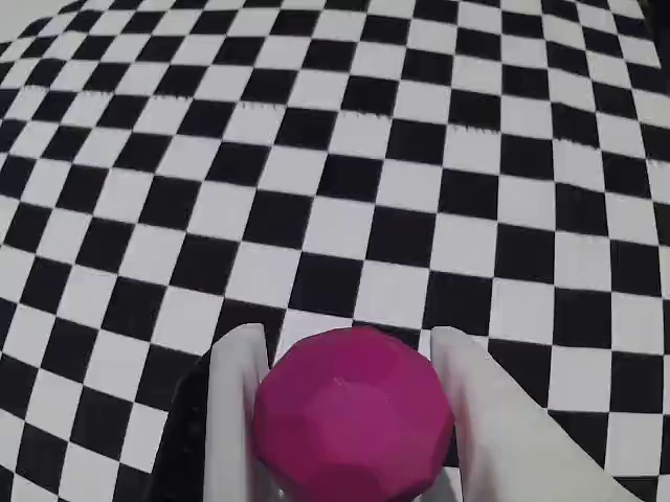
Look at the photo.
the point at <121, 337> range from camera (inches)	6.4
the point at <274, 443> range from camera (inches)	3.4
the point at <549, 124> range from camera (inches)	8.2
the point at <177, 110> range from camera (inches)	8.2
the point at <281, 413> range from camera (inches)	3.5
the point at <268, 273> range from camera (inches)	6.9
